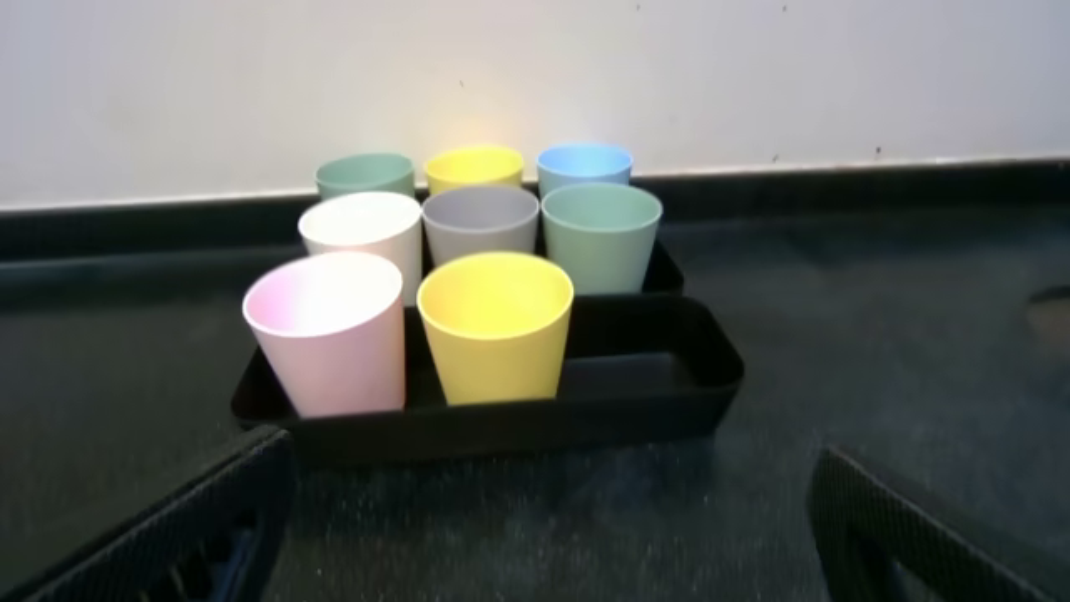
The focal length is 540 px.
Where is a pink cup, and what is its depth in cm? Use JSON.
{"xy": [321, 306], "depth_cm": 29.9}
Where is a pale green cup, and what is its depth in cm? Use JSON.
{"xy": [611, 251], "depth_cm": 32.4}
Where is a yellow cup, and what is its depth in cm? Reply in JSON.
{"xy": [495, 295], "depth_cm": 29.7}
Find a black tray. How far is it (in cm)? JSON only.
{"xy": [652, 375], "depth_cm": 33.1}
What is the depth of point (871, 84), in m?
0.472
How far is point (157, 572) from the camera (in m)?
0.064
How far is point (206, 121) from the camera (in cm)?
42.9
